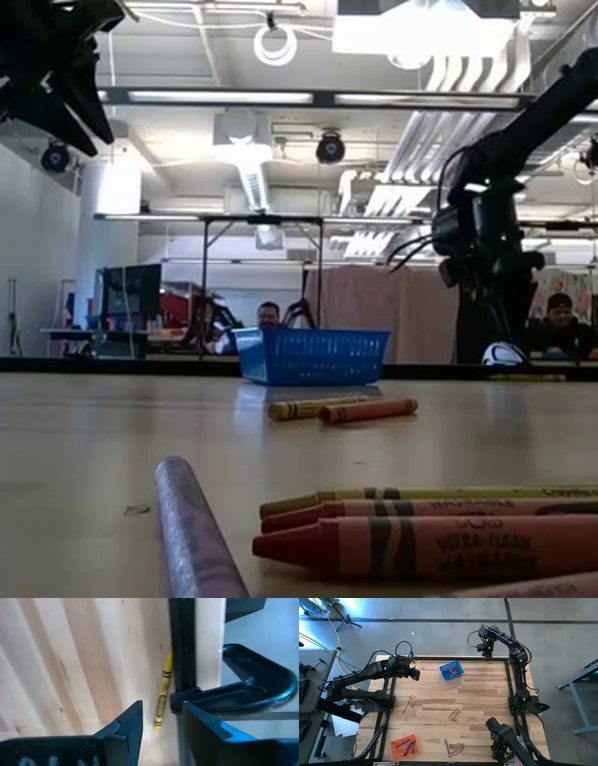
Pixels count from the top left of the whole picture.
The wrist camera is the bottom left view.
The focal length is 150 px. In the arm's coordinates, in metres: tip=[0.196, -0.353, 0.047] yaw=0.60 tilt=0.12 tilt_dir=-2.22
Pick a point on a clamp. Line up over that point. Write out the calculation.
Clamp: at (253, 686)
Going straight down, the gripper lands at: (168, 682)
Error right in the picture ≈ 0.066 m
Error up in the picture ≈ 0.010 m (as if seen from straight overhead; perspective puts the point's pixel below the landing spot)
Picture right, in the arm's axes = (cos(yaw), sin(yaw)) = (cos(0.60), sin(0.60)) = (0.825, 0.565)
Picture up, in the arm's axes = (-sin(yaw), cos(yaw)) = (-0.565, 0.825)
Move = error right * picture right + error up * picture up = 0.066 * (0.825, 0.565) + 0.010 * (-0.565, 0.825) = (0.049, 0.046) m
New position = tip + move = (0.196, -0.353) + (0.049, 0.046) = (0.245, -0.307) m
Distance to move = sqrt(0.049^2 + 0.046^2) = 0.067 m
Lined up before moving (within 0.02 m)? 0.067 >= 0.02, so no
